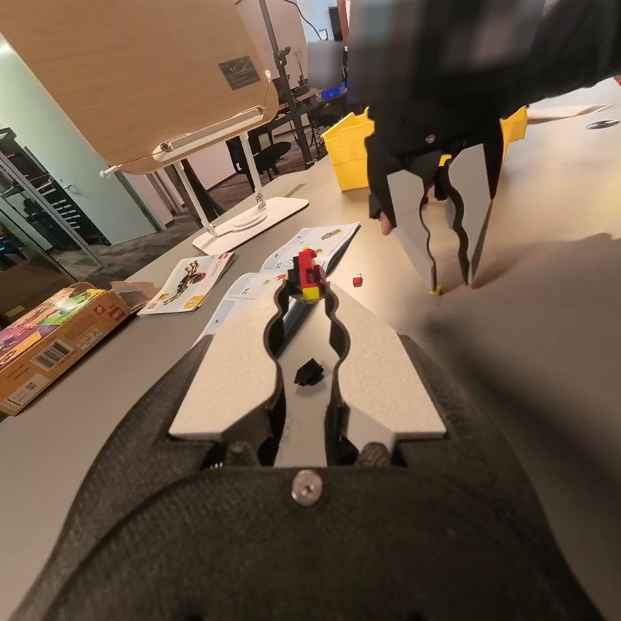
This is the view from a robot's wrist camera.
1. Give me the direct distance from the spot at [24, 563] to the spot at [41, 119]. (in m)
approx. 4.81 m
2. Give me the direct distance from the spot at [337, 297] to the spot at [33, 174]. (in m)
approx. 5.39 m
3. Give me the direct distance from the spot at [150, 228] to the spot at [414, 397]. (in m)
approx. 4.68 m
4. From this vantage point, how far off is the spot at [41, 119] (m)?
approx. 3.06 m
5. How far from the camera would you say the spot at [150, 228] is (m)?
approx. 3.88 m
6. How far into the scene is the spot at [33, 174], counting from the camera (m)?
approx. 3.53 m
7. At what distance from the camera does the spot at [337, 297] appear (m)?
approx. 0.12 m
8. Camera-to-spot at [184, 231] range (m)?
approx. 3.49 m
